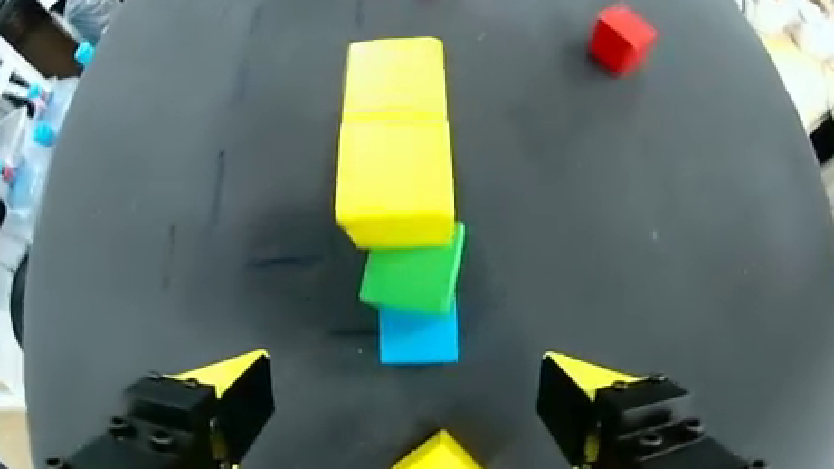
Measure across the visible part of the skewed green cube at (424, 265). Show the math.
Real size ≈ 2.9 cm
Edges: (369, 257), (458, 270)
Size in the image = √((458 - 369)² + (270 - 257)²) = 90 px
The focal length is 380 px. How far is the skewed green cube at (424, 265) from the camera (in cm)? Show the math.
Depth = focal length · real size / size in the image = 380 · 2.9 / 90 = 12.2 cm
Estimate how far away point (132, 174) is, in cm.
21.7
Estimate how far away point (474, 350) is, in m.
0.17
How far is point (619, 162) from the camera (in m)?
0.19
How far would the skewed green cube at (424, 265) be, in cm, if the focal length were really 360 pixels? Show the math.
Depth = focal length · real size / size in the image = 360 · 2.9 / 90 = 11.6 cm
